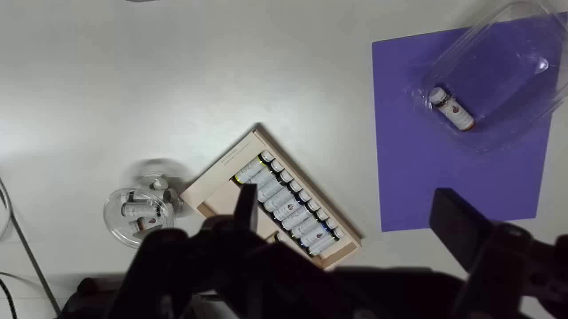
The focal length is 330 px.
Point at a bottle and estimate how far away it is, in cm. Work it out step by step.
Pixel: (442, 100)
Edge pixels: (431, 90), (471, 127)
Apparent span = sqrt((471 - 431)^2 + (127 - 90)^2) = 54 px
True span: about 8.6 cm
Depth = focal length * true span / apparent span = 330 * 8.6 / 54 = 52.6 cm
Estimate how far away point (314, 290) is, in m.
0.078
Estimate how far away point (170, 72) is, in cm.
50.9
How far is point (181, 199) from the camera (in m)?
0.599
